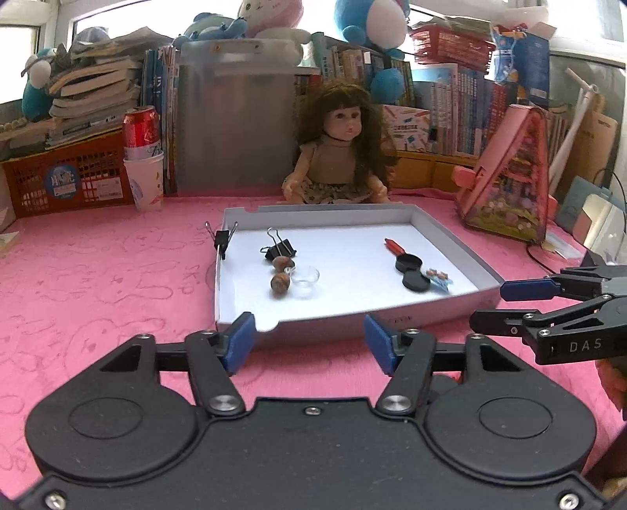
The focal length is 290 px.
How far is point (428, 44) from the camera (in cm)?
52.8
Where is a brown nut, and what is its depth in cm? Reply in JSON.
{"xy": [279, 284], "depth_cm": 28.3}
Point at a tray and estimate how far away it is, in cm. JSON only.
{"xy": [338, 239], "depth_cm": 39.9}
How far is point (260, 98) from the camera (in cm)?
49.1
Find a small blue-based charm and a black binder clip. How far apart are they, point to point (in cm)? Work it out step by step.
Small blue-based charm: pixel (438, 278), depth ≈ 31.2 cm
Black binder clip: pixel (281, 248), depth ≈ 34.3 cm
Offset across the image ≈ 18.3 cm
Depth offset = 34.3 - 31.2 = 3.1 cm
Straight-line distance = √(offset across the image² + depth offset²) = √(18.3² + 3.1²) = 18.6 cm
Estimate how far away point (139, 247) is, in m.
0.351
